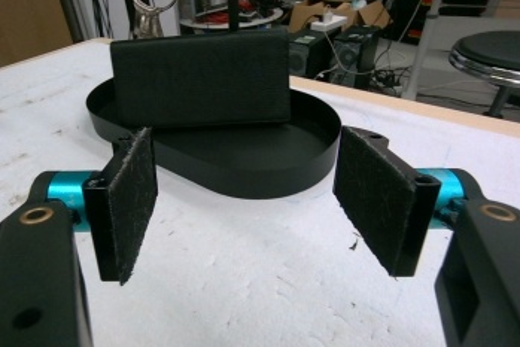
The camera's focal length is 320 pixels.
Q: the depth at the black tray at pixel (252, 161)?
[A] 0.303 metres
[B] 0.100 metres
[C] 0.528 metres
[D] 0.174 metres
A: A
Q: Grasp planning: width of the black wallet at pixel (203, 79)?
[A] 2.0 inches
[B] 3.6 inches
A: B
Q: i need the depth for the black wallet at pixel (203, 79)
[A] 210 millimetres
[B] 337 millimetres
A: B
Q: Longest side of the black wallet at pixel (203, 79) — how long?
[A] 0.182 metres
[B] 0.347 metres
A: A
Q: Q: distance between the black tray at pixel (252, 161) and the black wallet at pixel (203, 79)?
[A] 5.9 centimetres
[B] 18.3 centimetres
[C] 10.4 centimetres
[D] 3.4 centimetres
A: C
